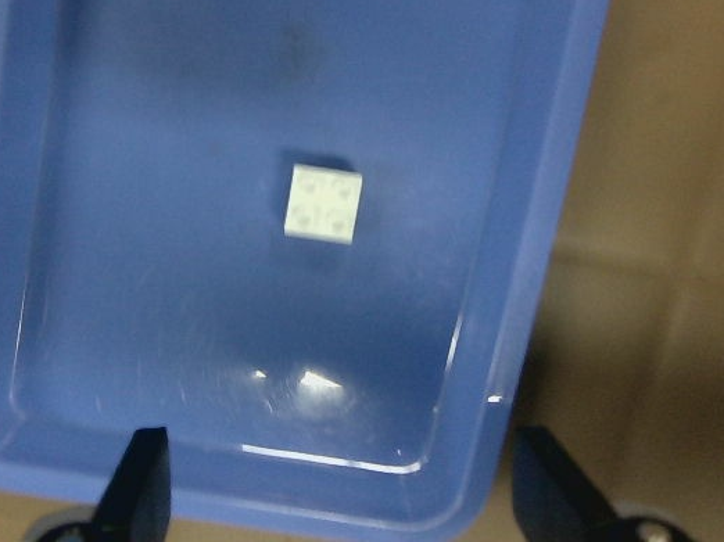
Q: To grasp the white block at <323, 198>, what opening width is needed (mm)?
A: 33 millimetres
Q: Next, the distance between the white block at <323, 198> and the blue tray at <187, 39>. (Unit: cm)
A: 10.1 centimetres
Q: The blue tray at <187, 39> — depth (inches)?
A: 12.2 inches
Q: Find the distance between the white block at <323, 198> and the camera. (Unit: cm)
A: 30.1 centimetres
